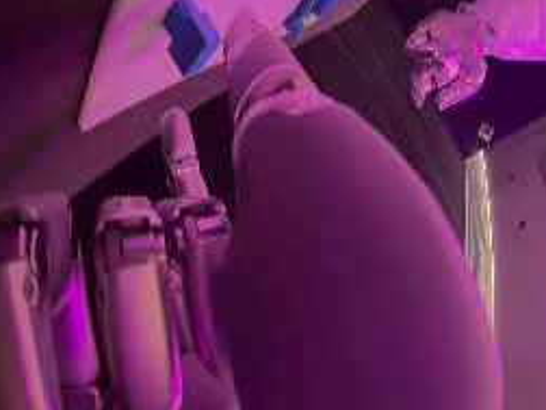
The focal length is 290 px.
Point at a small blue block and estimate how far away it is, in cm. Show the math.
Location: (193, 40)
Edges: (170, 8), (207, 64)
Apparent span = sqrt((207 - 170)^2 + (64 - 8)^2) = 67 px
Physical span: about 2.8 cm
Depth = focal length * physical span / apparent span = 290 * 2.8 / 67 = 12.1 cm
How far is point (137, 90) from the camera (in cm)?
17.2
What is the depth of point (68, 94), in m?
0.12
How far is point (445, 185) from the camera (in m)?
1.86
